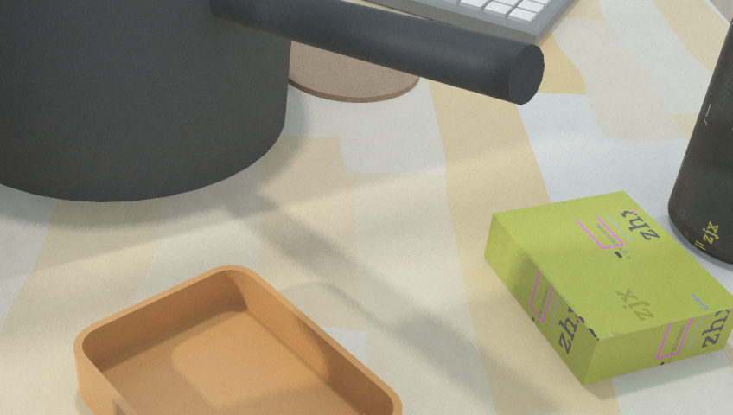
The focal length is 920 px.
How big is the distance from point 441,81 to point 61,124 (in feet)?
0.65

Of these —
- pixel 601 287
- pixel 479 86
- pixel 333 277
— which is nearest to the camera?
pixel 479 86

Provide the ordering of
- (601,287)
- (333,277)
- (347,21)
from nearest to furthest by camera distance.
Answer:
(347,21) < (601,287) < (333,277)

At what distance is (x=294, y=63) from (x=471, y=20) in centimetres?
14.8

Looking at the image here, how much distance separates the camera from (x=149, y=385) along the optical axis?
36.4cm

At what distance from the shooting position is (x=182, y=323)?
39.4 centimetres

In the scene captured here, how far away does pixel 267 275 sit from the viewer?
1.411ft

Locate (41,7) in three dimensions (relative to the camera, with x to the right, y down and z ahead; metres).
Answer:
(-0.142, -0.087, 0.399)

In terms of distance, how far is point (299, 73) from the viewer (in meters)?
0.59

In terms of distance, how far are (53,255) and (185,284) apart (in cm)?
8.3

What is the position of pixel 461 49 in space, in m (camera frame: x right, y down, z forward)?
(0.034, -0.057, 0.329)

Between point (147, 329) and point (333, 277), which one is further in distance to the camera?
point (333, 277)

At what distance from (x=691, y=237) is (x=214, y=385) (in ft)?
0.85

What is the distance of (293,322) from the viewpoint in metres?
0.38

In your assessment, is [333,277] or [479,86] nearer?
[479,86]

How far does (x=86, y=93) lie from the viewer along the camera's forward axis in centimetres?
42.6

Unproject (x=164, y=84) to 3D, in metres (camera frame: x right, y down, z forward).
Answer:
(-0.096, -0.058, 0.434)

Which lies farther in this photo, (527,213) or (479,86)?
(527,213)

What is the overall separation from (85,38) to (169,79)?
4.3cm

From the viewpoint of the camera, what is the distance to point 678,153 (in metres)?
0.56

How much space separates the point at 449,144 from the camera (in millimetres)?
541

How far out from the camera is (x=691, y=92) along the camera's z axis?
62.7 centimetres

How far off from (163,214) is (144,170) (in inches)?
0.94
